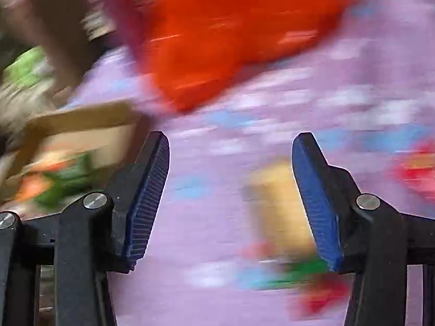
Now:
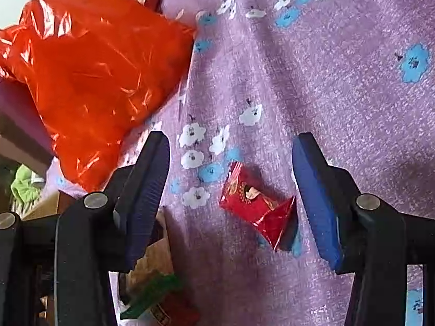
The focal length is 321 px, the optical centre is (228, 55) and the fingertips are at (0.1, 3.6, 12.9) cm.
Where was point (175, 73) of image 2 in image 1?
[319, 27]
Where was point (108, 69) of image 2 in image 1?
out of view
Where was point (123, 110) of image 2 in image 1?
[251, 41]
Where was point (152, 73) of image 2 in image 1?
[301, 17]
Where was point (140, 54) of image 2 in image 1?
out of view
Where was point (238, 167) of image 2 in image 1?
[430, 143]
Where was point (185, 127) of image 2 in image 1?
[347, 85]
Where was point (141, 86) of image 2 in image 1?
[283, 26]
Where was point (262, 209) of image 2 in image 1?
out of view
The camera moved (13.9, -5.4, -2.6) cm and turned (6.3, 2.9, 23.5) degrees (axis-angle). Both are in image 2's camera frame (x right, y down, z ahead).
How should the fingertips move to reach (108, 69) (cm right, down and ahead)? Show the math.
In image 1: out of view, so can't triangulate
Depth by eye ≈ 34.2 cm
Right of the camera ≈ -13.5 cm
Down from the camera ≈ 1.5 cm
Offset = (right, down, depth) - fingertips = (-13.5, 1.5, 34.2) - (0.1, 3.6, 12.9) = (-13.6, -2.1, 21.3) cm
Would closing now pinch that exact spot? no
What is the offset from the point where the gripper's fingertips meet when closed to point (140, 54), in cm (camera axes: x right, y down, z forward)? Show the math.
In image 1: out of view, so can't triangulate
Depth by eye ≈ 34.6 cm
Right of the camera ≈ -9.7 cm
Down from the camera ≈ -0.1 cm
Offset = (right, down, depth) - fingertips = (-9.7, -0.1, 34.6) - (0.1, 3.6, 12.9) = (-9.8, -3.7, 21.7) cm
Would closing now pinch that exact spot? no
